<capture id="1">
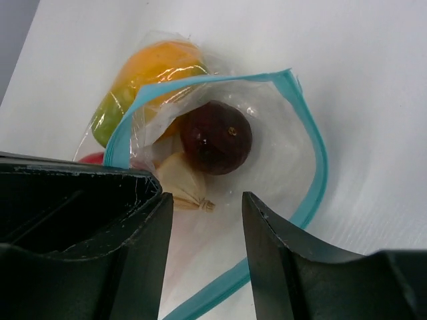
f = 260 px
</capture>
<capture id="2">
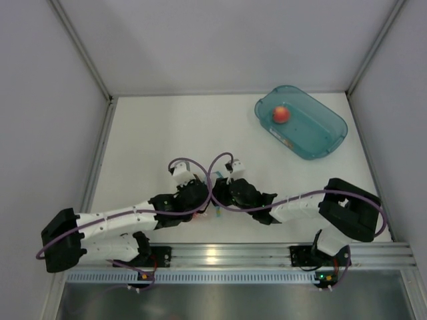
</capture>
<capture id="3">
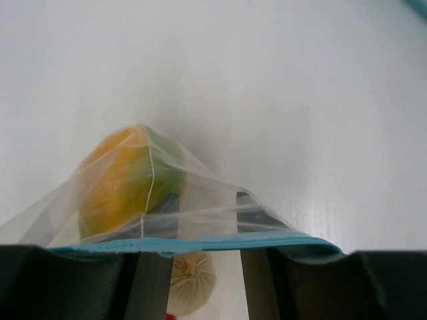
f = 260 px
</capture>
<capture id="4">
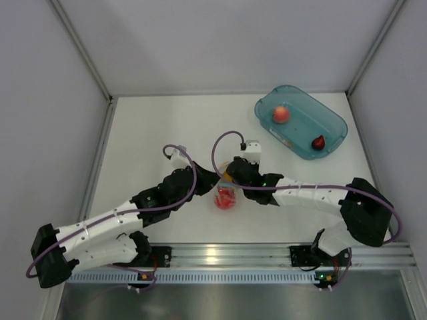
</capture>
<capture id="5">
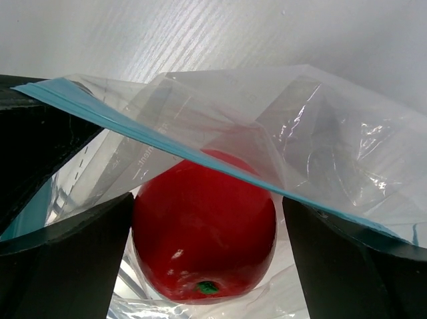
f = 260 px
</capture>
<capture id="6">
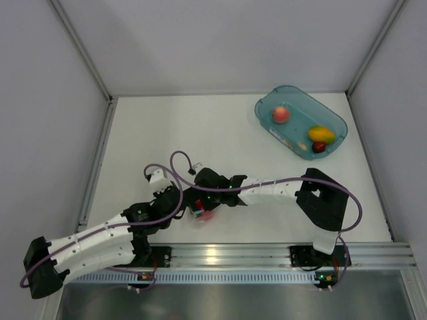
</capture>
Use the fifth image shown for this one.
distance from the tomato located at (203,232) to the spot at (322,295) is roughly 5 cm
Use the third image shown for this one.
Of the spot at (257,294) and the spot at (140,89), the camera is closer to the spot at (257,294).
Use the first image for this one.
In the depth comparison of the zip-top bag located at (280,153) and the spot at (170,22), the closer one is the zip-top bag located at (280,153).
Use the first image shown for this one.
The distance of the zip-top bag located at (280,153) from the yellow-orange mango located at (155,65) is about 11 cm.
